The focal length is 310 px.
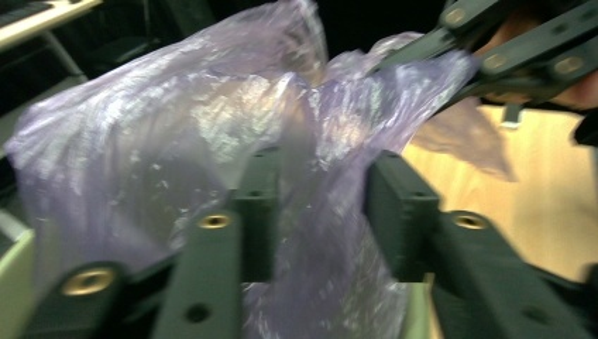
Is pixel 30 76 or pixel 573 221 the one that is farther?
pixel 30 76

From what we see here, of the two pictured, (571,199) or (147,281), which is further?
(571,199)

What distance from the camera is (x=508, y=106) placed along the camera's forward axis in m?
0.461

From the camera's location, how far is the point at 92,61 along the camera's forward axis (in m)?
1.712

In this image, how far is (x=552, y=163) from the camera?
0.380 meters

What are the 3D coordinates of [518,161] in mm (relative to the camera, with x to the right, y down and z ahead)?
(282, -10, 390)

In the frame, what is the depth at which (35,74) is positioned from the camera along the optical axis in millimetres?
1609

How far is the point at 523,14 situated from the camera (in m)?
0.129

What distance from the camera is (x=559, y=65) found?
0.348 ft

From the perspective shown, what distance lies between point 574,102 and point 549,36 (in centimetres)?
3.6

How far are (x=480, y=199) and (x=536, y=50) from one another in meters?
0.298

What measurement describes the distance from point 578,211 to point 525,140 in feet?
0.388

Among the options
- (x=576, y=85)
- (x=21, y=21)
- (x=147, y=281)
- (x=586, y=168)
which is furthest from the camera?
(x=21, y=21)

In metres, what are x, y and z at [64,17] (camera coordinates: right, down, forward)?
(-1.018, -0.658, 1.316)

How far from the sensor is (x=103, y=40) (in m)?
1.855

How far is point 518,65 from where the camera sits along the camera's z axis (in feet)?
0.357

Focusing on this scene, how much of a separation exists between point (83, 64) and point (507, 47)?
7.135ft
